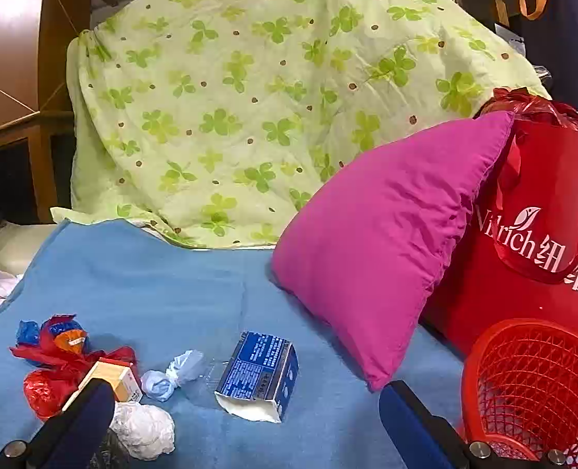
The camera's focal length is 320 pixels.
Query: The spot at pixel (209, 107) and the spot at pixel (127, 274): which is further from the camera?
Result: The spot at pixel (209, 107).
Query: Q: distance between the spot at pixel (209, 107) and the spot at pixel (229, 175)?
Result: 24.6 centimeters.
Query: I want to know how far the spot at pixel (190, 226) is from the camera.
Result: 87.1 centimeters.
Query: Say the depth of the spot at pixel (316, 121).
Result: 92.7 centimeters.
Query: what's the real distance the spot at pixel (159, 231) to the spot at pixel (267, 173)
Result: 37.1 centimeters.
